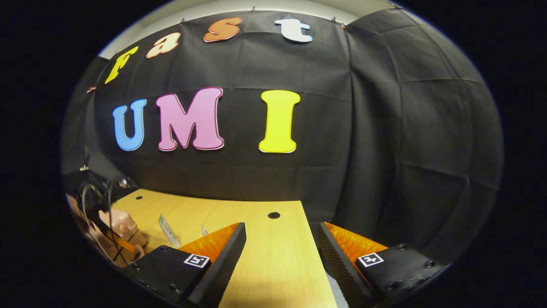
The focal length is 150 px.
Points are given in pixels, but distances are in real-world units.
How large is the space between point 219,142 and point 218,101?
0.21 metres

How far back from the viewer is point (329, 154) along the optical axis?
0.70m

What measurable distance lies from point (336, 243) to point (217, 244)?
9.0 centimetres

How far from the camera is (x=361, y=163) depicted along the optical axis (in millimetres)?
633

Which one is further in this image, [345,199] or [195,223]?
[345,199]

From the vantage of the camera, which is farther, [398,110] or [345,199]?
[345,199]

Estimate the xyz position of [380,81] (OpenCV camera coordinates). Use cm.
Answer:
(48.4, -38.4, 47.5)

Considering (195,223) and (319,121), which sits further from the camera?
(319,121)

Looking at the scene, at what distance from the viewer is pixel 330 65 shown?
0.60m

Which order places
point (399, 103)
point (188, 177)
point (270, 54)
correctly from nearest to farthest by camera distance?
point (399, 103), point (270, 54), point (188, 177)

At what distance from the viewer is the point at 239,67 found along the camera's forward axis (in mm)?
557

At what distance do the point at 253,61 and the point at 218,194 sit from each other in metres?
0.74

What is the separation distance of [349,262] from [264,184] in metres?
0.66

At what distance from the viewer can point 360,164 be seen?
0.64 metres

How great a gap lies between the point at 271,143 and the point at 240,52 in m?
0.52

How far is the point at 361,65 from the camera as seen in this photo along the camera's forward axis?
1.783 ft

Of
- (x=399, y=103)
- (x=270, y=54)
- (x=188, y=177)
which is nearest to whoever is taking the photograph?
(x=399, y=103)

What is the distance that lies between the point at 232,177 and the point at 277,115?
0.38 m

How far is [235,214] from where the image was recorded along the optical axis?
1.970 ft

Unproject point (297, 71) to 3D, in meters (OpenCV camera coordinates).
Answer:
(0.107, -0.433, 0.589)

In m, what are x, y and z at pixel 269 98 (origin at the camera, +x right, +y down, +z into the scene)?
(-0.019, -0.269, 0.605)

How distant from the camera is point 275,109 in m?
0.62

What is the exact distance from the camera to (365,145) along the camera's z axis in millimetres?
616
